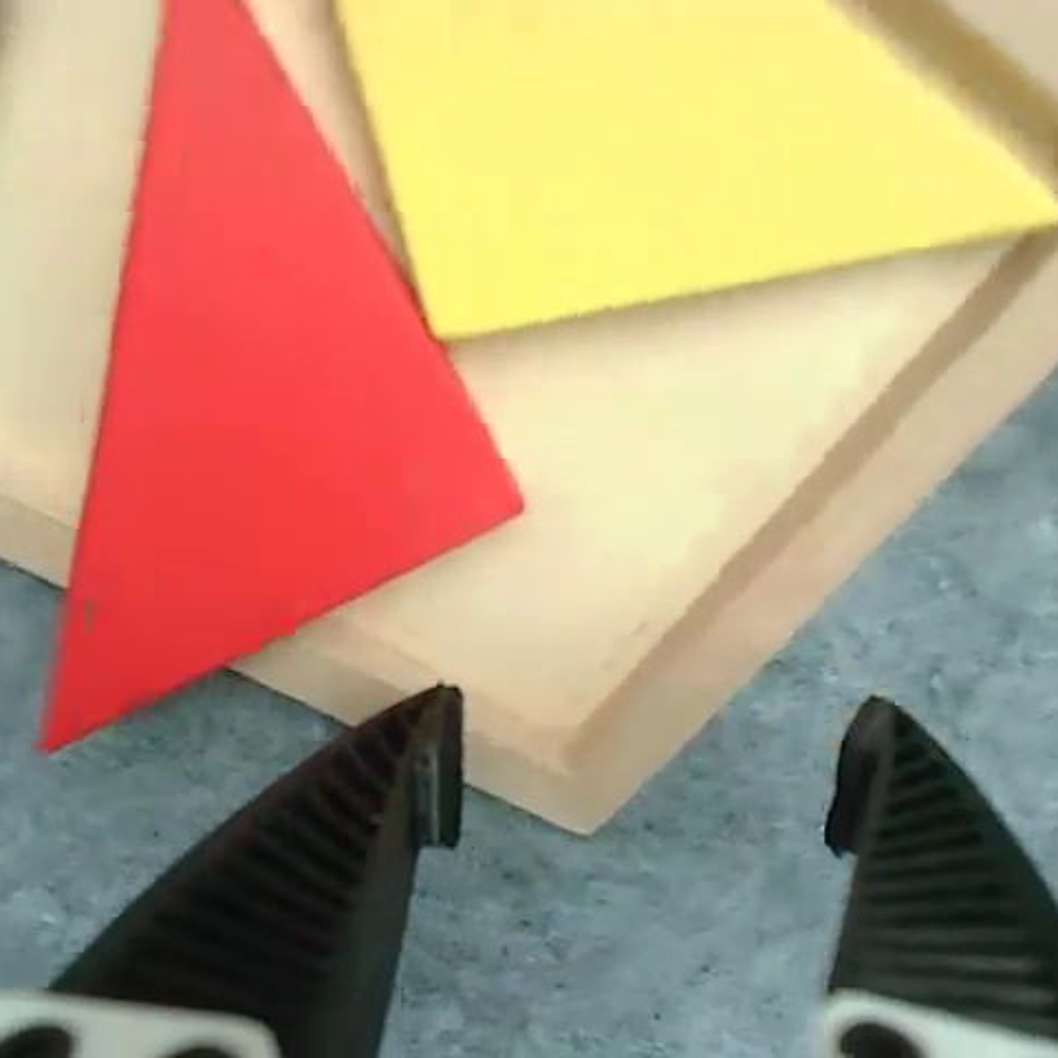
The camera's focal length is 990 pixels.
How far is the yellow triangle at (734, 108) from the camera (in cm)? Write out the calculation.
Real span ≈ 6.2 cm
Opposite edges: (389, 172), (1011, 57)
Span in pixels = √((1011 − 389)² + (172 − 57)²) = 633 px
Depth = focal length × real span ÷ span in pixels = 990 × 6.2 ÷ 633 = 9.7 cm
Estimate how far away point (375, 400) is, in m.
0.11
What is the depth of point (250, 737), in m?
0.15
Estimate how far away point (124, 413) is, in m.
0.11
